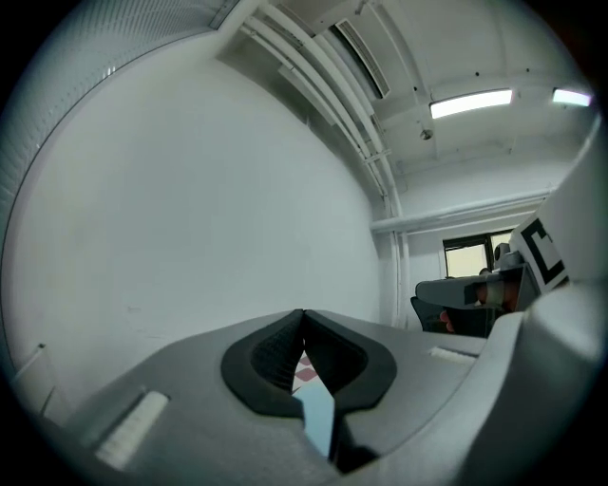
Which is nearest the camera out of the spot at x=208, y=199 and the spot at x=308, y=143? Answer: the spot at x=208, y=199
i need the depth for the spot at x=362, y=221 Answer: 1.90m
What is the true 3D distance from the spot at x=436, y=249 to the spot at x=349, y=140? Answer: 2.09m
Which is the more distant of the spot at x=349, y=140 and the spot at x=380, y=262? Answer: the spot at x=380, y=262
How far is the spot at x=208, y=199 to the spot at x=403, y=156? Answer: 2.98m
